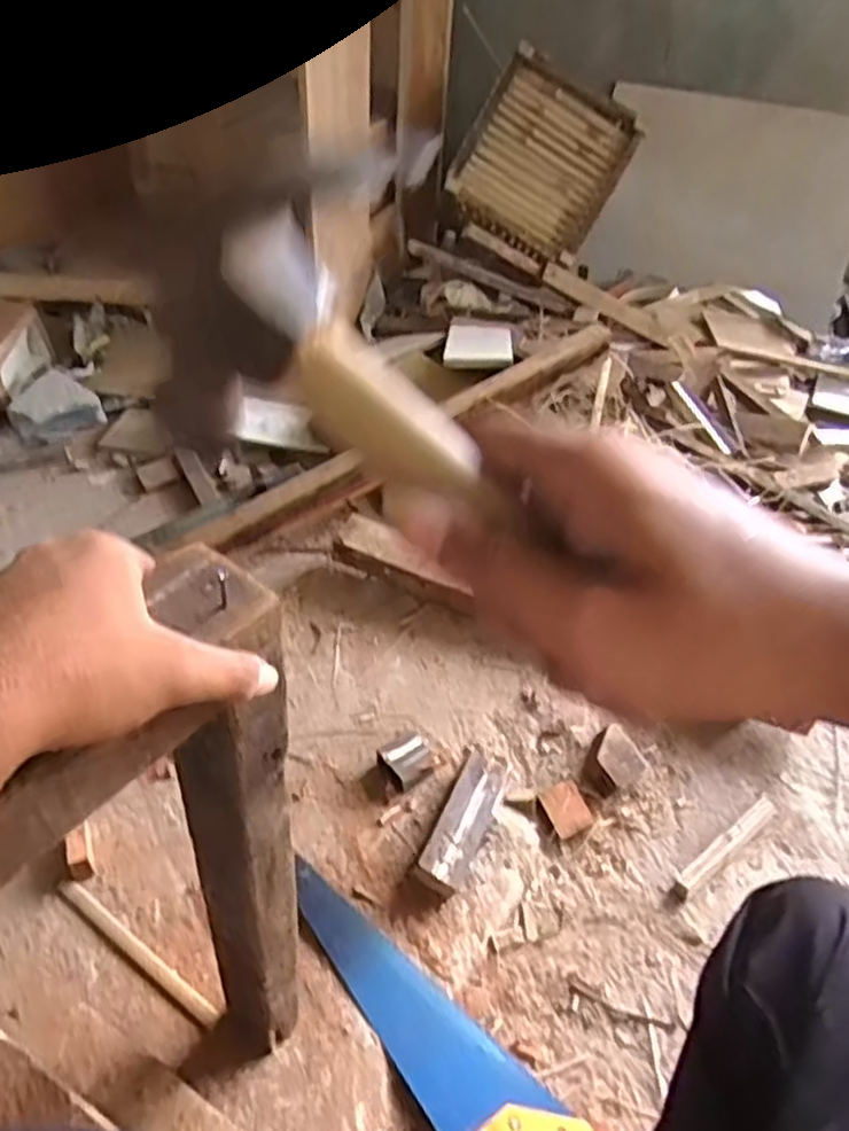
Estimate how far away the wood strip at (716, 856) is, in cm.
89.9
